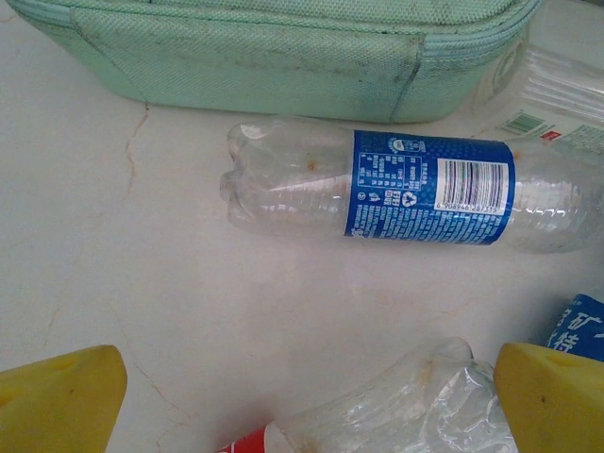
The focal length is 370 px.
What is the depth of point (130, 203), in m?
0.238
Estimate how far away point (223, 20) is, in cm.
16.0
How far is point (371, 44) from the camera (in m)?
0.155
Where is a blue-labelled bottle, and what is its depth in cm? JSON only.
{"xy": [414, 189], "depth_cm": 17.2}
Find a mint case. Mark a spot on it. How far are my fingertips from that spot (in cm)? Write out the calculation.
Where the fingertips would meet: pixel (308, 364), depth: about 9.4 cm
Mint case: pixel (264, 58), depth: about 17.0 cm
Ahead = object depth - fingertip depth = 17.0 - 9.4 = 7.6 cm
Right of the fingertips: about -1.9 cm
Down from the fingertips: about -11.2 cm
Straight-line distance = sqrt(ahead^2 + right^2 + down^2) = sqrt(7.6^2 + (-1.9)^2 + (-11.2)^2) = 13.7 cm
